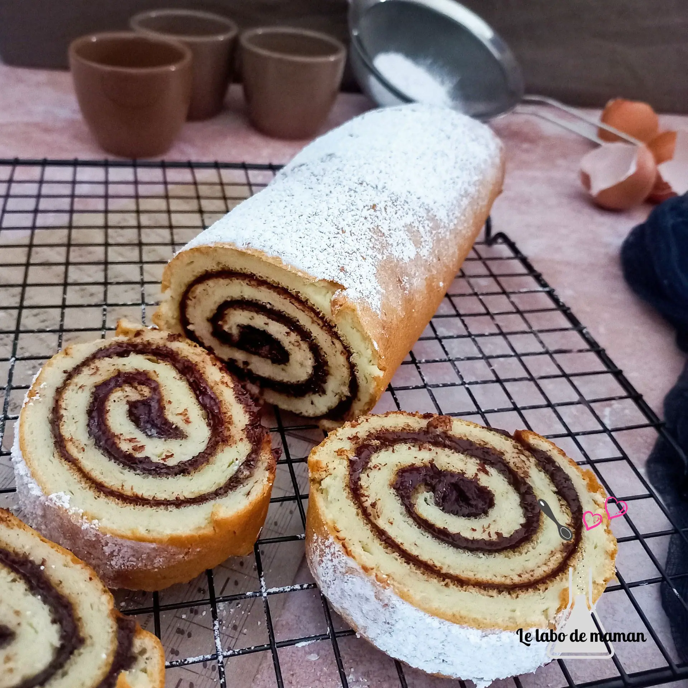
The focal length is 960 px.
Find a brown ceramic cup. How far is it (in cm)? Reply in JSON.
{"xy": [132, 91], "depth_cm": 48.6}
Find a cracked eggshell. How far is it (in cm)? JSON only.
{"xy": [619, 175], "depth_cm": 56.3}
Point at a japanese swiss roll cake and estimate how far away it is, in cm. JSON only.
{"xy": [338, 258], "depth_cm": 36.7}
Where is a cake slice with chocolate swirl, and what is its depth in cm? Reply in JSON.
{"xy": [142, 458], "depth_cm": 34.0}
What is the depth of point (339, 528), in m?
0.327
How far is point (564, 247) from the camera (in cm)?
53.5
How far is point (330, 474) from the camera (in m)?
0.340
